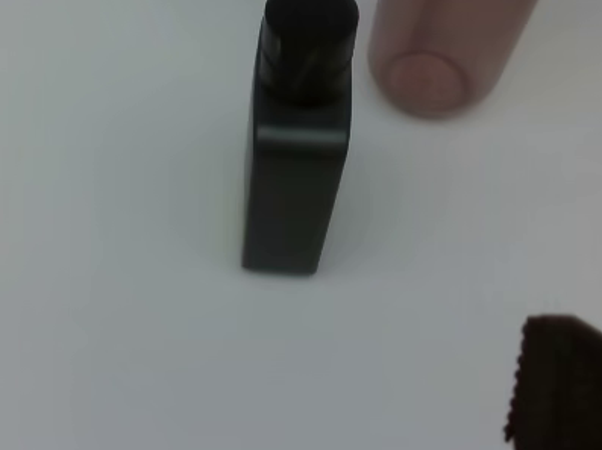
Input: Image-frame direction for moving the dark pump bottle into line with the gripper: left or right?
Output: left
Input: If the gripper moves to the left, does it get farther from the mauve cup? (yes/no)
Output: yes
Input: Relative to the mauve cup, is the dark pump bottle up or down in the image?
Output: down
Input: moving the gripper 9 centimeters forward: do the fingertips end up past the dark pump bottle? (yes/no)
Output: no
